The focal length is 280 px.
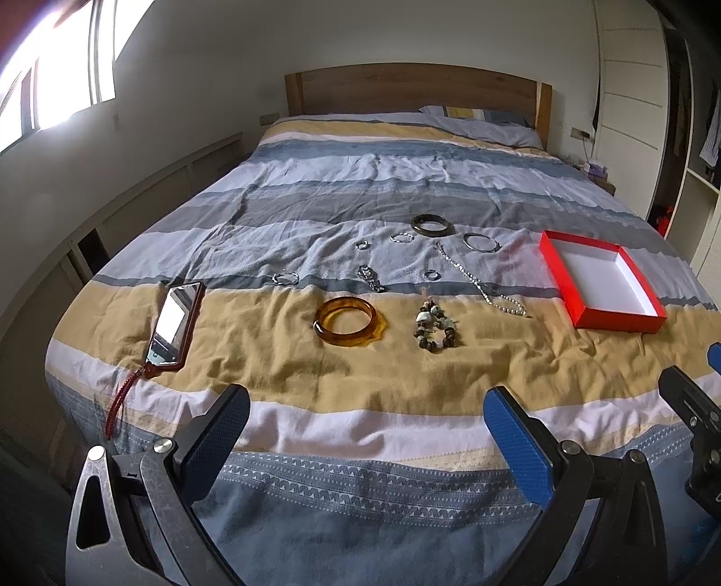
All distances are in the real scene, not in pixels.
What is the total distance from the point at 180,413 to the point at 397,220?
18.66 inches

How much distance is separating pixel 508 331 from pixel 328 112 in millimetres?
1907

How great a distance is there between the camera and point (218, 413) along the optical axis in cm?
8.2

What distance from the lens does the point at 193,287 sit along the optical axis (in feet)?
1.301

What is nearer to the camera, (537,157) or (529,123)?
(537,157)

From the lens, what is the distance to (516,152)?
111.1cm

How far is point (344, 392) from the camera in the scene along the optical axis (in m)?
0.258

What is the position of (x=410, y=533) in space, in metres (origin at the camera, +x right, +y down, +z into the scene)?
(0.033, 0.170, 0.154)

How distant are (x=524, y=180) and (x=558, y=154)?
55.77 inches

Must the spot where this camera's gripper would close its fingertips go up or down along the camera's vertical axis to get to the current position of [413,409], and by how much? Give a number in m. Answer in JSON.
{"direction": "down", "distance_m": 0.058}

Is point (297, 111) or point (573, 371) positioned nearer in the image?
point (573, 371)

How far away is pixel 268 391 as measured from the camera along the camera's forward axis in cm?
27.1

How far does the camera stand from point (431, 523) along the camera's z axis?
6.26 inches

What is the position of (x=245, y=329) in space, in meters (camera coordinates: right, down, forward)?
(-0.151, 0.028, 0.323)

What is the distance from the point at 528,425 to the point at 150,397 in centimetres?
37.6

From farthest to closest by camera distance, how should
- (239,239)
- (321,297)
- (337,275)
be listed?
(239,239), (337,275), (321,297)

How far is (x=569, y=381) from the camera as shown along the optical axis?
239 millimetres

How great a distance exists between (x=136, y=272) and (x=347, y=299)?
0.490m

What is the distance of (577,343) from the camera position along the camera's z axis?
27.9cm

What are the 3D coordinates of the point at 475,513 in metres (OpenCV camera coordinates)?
(0.085, 0.163, 0.161)

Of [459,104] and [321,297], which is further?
[459,104]

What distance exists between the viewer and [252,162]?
1019 millimetres

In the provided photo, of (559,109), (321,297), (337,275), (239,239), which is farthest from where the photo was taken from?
(559,109)

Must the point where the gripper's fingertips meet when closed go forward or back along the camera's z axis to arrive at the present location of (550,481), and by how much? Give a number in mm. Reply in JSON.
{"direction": "back", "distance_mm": 78}

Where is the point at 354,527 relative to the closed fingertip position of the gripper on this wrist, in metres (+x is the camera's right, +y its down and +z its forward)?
(-0.009, 0.130, 0.028)

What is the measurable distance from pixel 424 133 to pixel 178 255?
132.2 centimetres

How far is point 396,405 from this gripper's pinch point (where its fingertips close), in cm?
12.5
